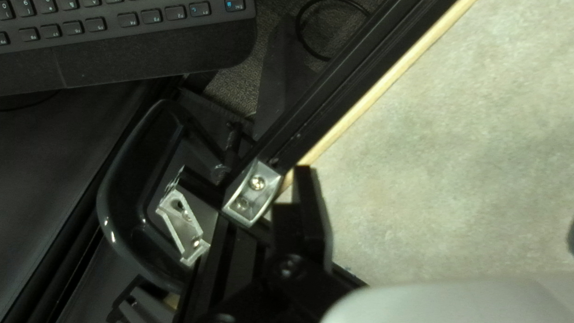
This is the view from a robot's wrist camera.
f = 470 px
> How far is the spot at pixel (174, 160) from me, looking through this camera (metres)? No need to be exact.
About 0.35 m.
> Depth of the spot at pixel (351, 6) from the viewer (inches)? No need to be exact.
About 42 in.
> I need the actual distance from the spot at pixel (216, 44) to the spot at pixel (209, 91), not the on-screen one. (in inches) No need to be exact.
About 32 in.
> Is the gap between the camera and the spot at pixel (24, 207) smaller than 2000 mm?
Yes.
